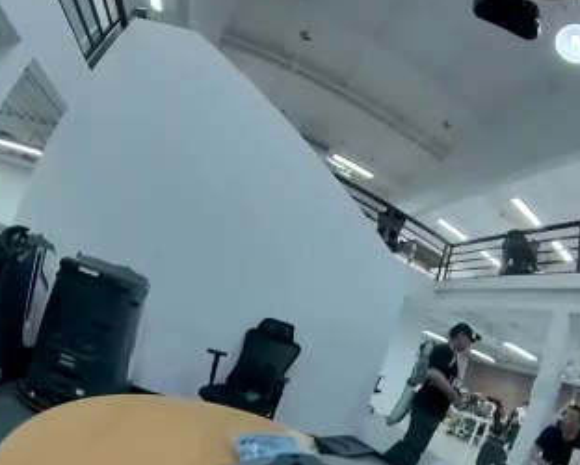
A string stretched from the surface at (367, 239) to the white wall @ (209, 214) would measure 1.5 m.
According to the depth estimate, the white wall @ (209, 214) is 2.4 m from the camera.
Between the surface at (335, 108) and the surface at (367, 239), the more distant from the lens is the surface at (335, 108).
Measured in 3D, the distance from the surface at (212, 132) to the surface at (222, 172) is 0.4 m.
